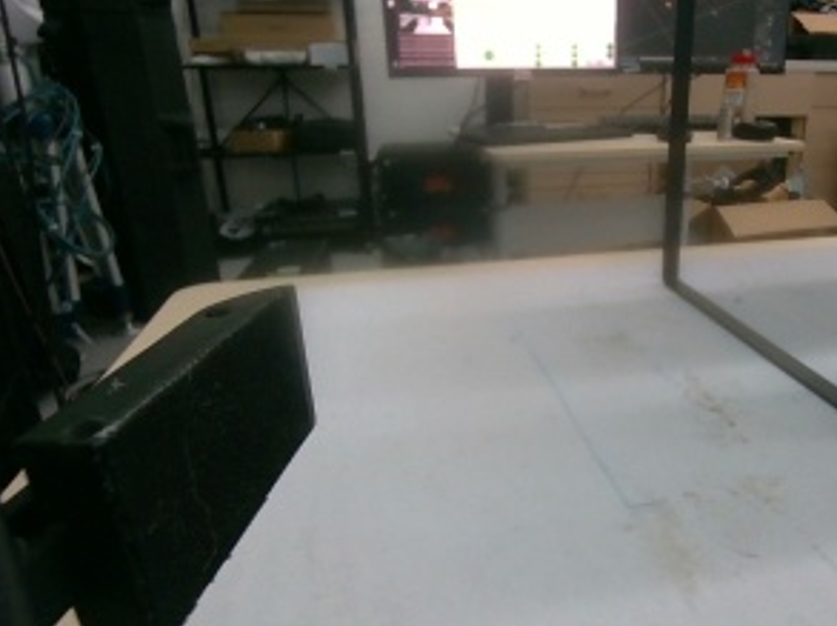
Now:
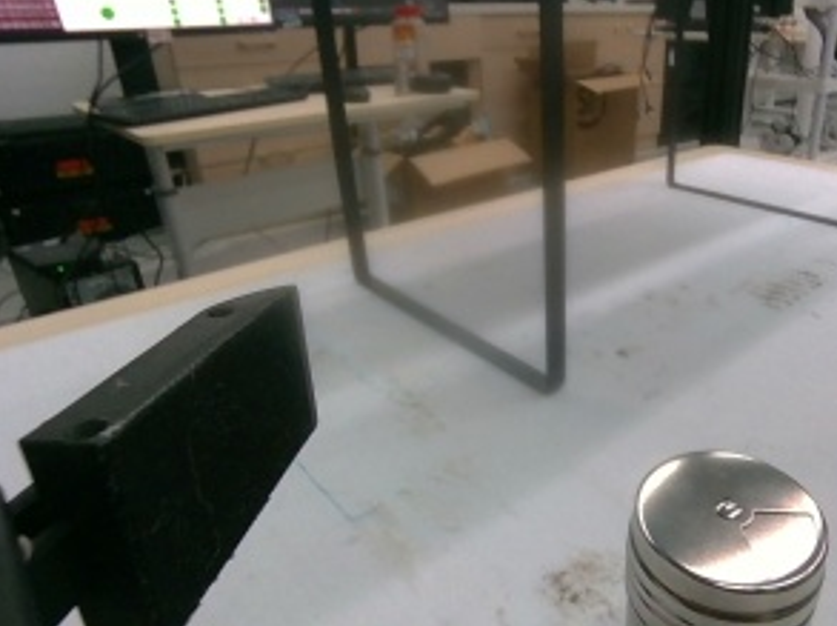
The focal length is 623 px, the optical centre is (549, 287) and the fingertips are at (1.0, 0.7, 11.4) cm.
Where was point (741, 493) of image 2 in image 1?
out of view
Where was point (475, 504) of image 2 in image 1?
[779, 535]
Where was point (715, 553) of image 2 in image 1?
out of view
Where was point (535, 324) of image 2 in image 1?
out of view
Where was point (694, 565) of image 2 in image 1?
out of view
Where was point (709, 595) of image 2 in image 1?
out of view
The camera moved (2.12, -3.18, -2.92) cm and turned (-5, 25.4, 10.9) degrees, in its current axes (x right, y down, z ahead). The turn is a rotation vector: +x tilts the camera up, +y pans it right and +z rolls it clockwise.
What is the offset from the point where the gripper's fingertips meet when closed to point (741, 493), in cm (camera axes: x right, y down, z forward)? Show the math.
In image 1: out of view, so can't triangulate
Estimated depth ≈ 14.0 cm
Right of the camera = (x - centre x) · depth / focal length = (741 - 549) · 14.0 / 623 = 4.3 cm
Down from the camera = (y - centre y) · depth / focal length = (493 - 287) · 14.0 / 623 = 4.6 cm
From the fingertips = (right, down, depth) - fingertips = (4.3, 4.6, 14.0) - (1.0, 0.7, 11.4) = (3.3, 3.9, 2.6) cm
Would the fingertips close on that exact spot? no
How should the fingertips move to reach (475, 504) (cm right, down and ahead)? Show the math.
In image 1: (779, 535)
Lens distortion: small
Without the rotation = (779, 535) rotated by (5, -25.4, -10.9) degrees = (526, 441)
Shift in y = 441 - 504 = -63 px
Pixels from centre = 441 - 287 = 154 px
Depth = (focal length · move down - pixels from centre · move ahead) / shift = (623 · (-3.18) - 154 · (-2.92)) / (-63) = (-1981.14 - (-449.68)) / (-63) = -1531.46 / (-63) = 24.3 cm
Right of the camera = (x - centre x) · depth / focal length = (475 - 549) · 24.3 / 623 = -2.9 cm
Down from the camera = (y - centre y) · depth / focal length = (504 - 287) · 24.3 / 623 = 8.5 cm
From the fingertips = (right, down, depth) - fingertips = (-2.9, 8.5, 24.3) - (1.0, 0.7, 11.4) = (-3.9, 7.8, 12.9) cm
Would the fingertips close on that exact spot? no
